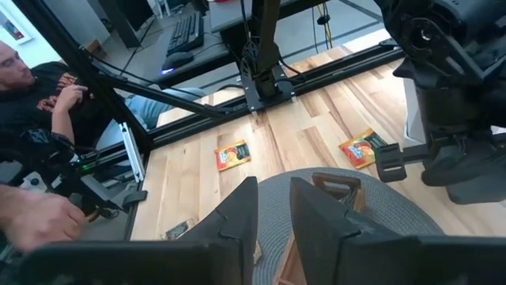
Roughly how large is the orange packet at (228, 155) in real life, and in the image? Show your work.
Physical size ≈ 7.6 cm
Edges: (216, 161), (247, 149)
Size in the image = √((247 - 216)² + (161 - 149)²) = 33 px
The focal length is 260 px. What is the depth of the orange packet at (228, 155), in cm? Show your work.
Distance from the camera = focal length · physical size / size in the image = 260 · 7.6 / 33 = 59.9 cm
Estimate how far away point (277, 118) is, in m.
0.626
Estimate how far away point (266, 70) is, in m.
0.614
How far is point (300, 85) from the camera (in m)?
0.674
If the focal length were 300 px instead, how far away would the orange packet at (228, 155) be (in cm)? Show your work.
Distance from the camera = focal length · physical size / size in the image = 300 · 7.6 / 33 = 69.1 cm
